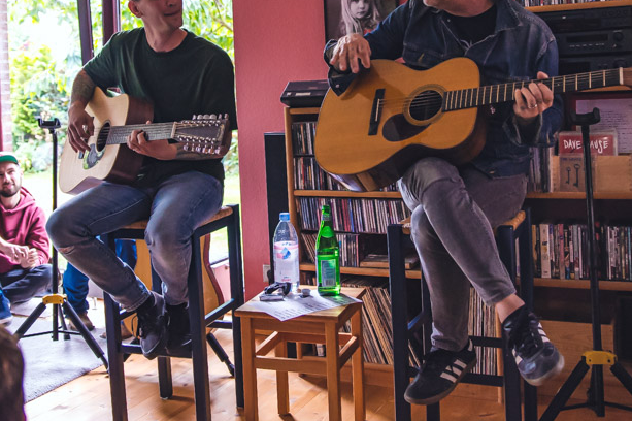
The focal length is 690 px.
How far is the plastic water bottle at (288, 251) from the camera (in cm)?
269.5
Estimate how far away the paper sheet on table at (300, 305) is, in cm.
216.0
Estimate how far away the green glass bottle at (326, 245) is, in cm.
238.9
